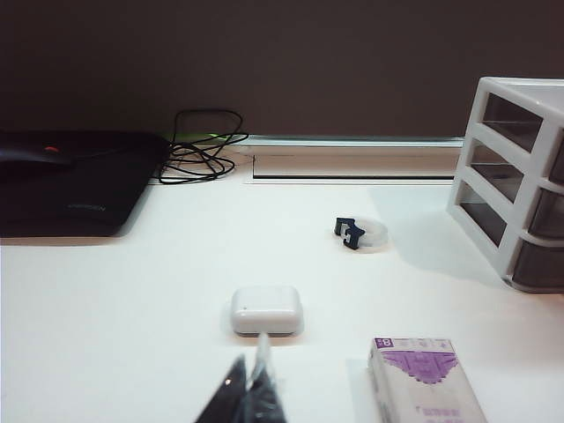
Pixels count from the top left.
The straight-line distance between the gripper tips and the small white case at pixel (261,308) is 21.7 centimetres.
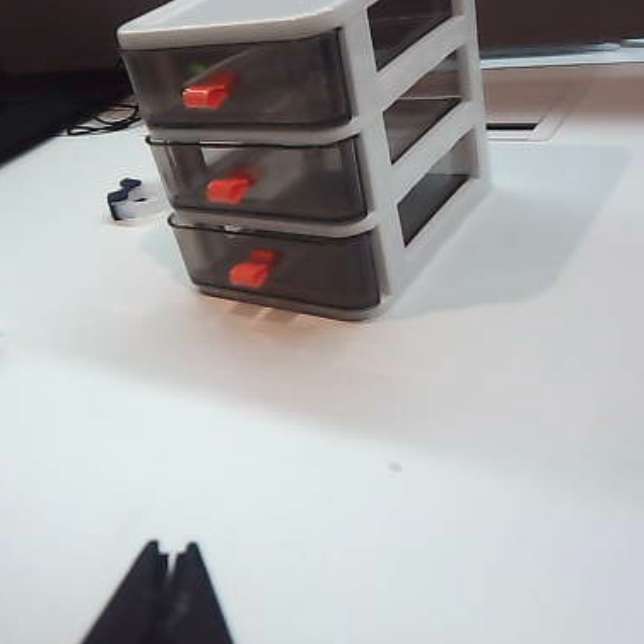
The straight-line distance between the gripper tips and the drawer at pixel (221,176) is 33.1 centimetres.
